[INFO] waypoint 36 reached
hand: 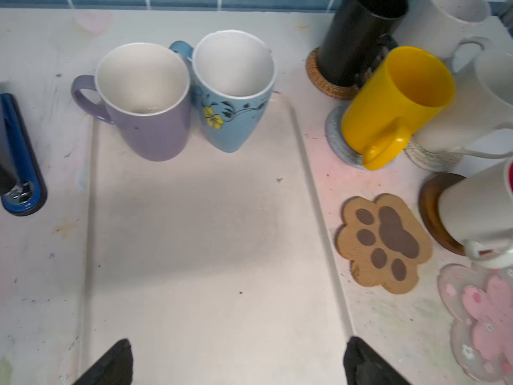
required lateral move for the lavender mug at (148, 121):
left
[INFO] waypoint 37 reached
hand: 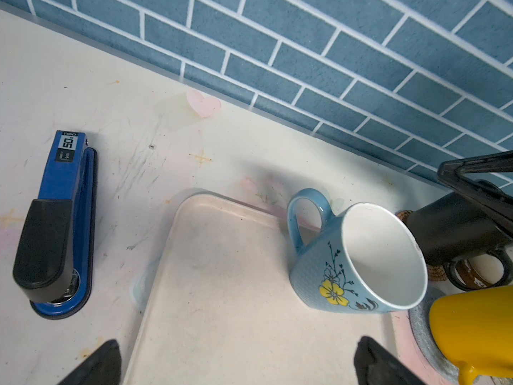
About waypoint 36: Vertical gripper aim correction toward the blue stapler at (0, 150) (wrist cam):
up
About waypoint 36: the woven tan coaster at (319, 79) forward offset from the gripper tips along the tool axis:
36.3 centimetres
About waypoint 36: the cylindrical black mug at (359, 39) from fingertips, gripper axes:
right 16.5 centimetres, up 13.3 centimetres, forward 31.1 centimetres
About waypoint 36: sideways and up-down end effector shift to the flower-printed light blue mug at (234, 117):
left 0.0 centimetres, up 5.7 centimetres
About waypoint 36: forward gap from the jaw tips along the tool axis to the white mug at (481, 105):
22.6 centimetres
